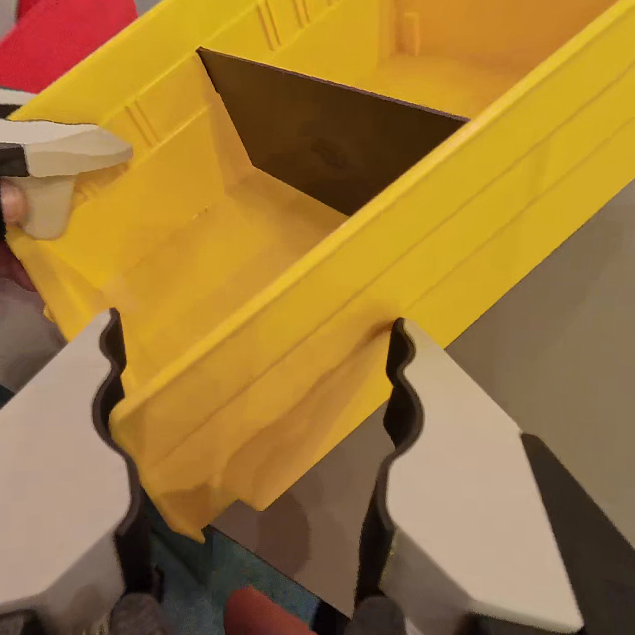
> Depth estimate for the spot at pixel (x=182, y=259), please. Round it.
27 cm
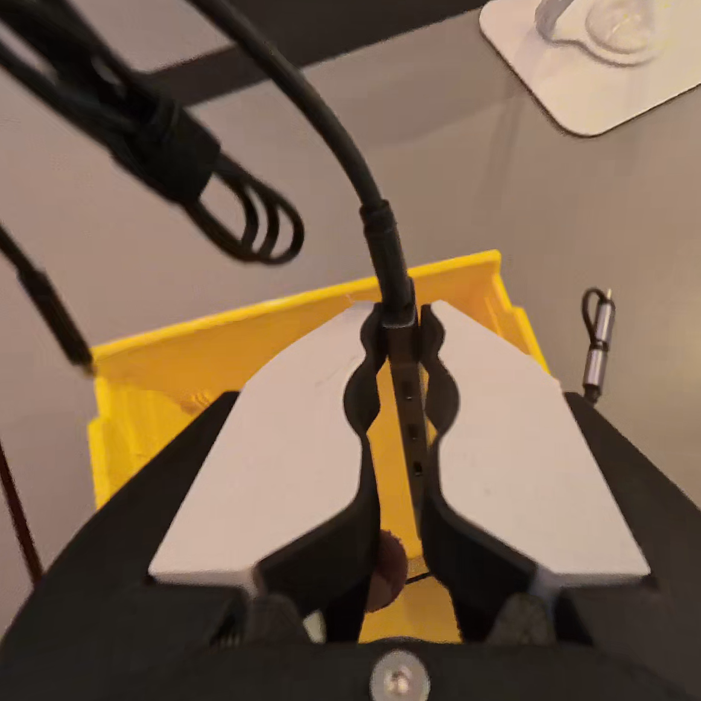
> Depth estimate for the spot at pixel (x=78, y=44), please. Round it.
10 cm
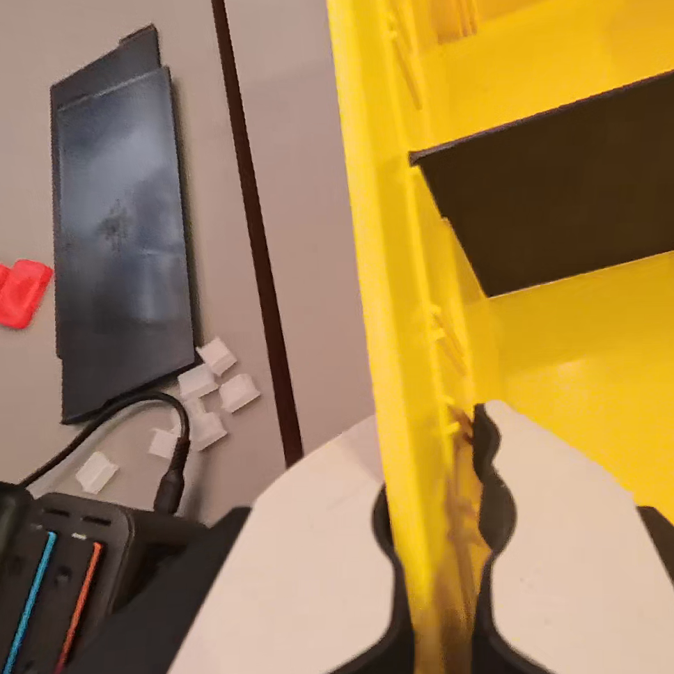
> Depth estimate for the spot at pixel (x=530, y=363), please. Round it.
19 cm
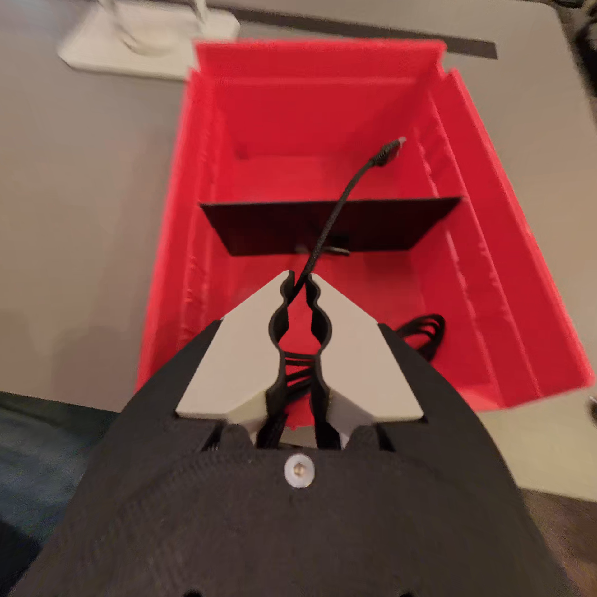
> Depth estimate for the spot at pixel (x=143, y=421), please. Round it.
6 cm
